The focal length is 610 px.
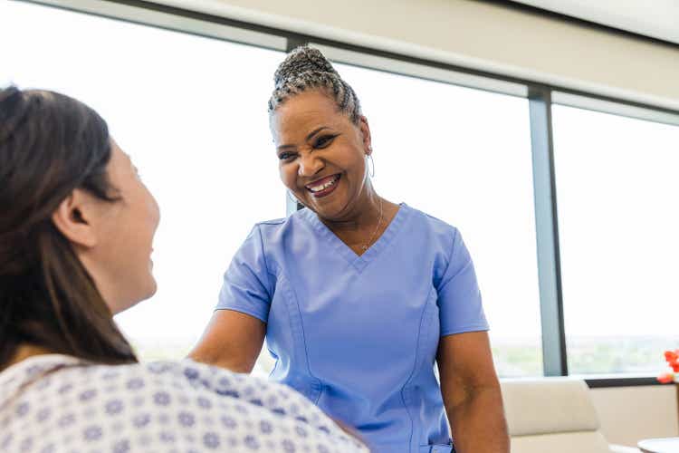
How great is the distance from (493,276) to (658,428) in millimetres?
1274

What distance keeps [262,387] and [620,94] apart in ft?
11.9

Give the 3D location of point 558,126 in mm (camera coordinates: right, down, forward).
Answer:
(1294, -592, 3621)

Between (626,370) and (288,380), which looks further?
(626,370)

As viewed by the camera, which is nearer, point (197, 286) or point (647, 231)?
point (197, 286)

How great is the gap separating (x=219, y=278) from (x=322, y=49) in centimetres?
119

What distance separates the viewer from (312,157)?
122cm

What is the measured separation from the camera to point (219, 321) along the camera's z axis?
1196 mm

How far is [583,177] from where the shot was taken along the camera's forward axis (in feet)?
12.0

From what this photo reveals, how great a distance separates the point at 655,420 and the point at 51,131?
363cm

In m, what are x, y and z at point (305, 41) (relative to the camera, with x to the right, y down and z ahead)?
(-0.16, -0.86, 2.84)

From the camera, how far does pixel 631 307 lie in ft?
12.1

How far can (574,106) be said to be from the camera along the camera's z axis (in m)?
3.70

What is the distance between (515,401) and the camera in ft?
9.09

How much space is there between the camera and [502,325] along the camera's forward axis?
3203 millimetres

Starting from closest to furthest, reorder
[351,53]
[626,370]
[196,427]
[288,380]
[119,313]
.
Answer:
[196,427] → [119,313] → [288,380] → [351,53] → [626,370]

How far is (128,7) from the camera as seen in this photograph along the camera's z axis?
8.23ft

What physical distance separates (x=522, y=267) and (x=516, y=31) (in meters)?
1.28

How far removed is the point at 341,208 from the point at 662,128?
3.54 m

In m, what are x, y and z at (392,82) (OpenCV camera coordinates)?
(0.27, -0.74, 3.15)

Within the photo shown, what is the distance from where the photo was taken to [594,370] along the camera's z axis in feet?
11.5

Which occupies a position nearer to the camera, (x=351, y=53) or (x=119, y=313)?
(x=119, y=313)

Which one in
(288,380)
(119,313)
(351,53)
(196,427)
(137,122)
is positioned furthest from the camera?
(351,53)
